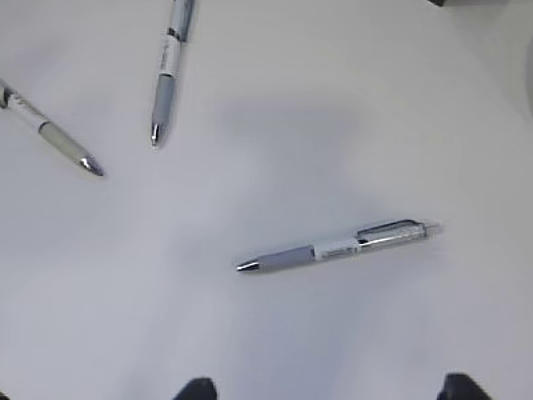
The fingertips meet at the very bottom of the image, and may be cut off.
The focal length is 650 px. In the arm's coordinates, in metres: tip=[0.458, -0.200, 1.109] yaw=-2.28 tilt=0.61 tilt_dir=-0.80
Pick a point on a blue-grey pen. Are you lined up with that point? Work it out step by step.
Blue-grey pen: at (340, 246)
Spot straight below the gripper: (288, 384)
Gap right in the image ≈ 0.036 m
Gap up in the image ≈ 0.095 m
Image right, in the arm's axes = (cos(yaw), sin(yaw)) = (cos(-2.28), sin(-2.28)) = (-0.651, -0.759)
Image up, in the arm's axes = (-sin(yaw), cos(yaw)) = (0.759, -0.651)
Move = gap right · image right + gap up · image up = 0.036 · (-0.651, -0.759) + 0.095 · (0.759, -0.651) = (0.049, -0.089) m
Goal = tip + move = (0.458, -0.200) + (0.049, -0.089) = (0.507, -0.289) m
Length of the move = √(0.049² + (-0.089)²) = 0.102 m
Lined up (within 0.02 m)? 0.102 ≥ 0.02, so no
